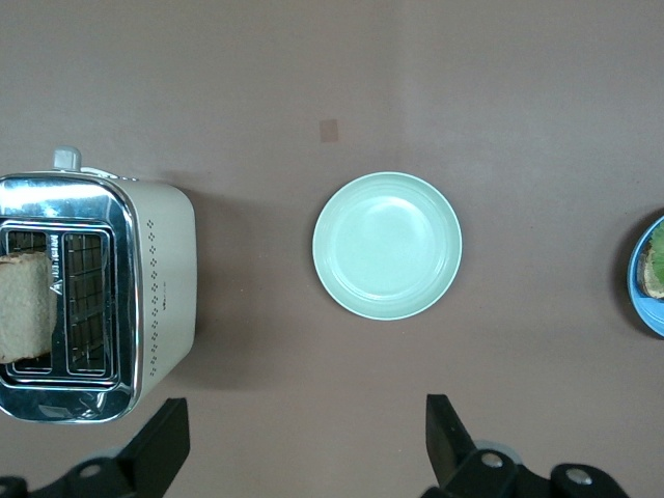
how far is the hand from the plate seen at <388, 230> at the finger tips
40.4 cm

Ignoring left-right and up-down, how far ahead of the fingers along the tool axis is the toaster?
21.6 cm

Would you say the toaster is left or right of the gripper?
left

From the camera's perspective on the wrist, up or down to point at the toaster?
up

